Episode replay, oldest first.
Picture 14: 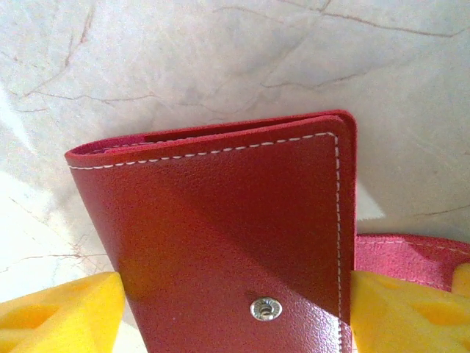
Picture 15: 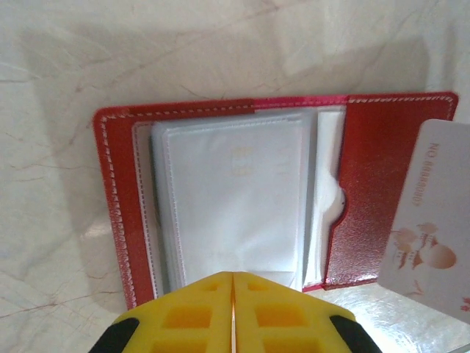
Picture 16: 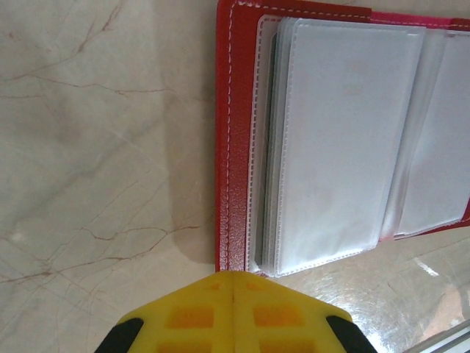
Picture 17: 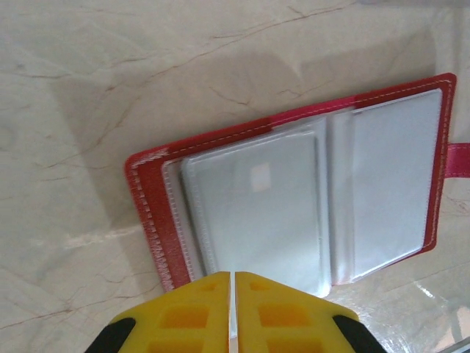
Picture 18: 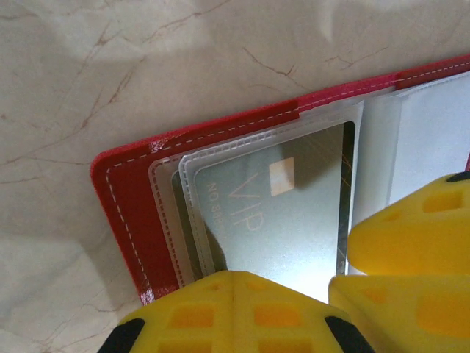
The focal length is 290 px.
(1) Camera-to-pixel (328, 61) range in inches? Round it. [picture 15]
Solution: 5
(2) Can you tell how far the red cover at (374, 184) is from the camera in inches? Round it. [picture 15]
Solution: 5
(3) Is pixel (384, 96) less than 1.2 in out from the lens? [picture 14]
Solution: No
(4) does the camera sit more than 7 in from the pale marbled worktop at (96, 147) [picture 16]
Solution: No
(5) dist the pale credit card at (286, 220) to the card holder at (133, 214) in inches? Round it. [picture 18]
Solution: 2
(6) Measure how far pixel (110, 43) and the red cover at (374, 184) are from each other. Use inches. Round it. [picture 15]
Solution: 5
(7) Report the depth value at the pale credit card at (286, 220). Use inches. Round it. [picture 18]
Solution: 4
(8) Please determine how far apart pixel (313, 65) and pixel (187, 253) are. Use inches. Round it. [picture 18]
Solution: 3
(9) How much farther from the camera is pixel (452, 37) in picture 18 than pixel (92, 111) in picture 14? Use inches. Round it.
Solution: 1
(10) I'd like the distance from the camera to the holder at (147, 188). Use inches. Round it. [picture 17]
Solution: 4
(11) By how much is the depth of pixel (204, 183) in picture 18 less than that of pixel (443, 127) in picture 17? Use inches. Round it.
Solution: 3
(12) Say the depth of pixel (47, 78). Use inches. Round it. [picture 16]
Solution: 3
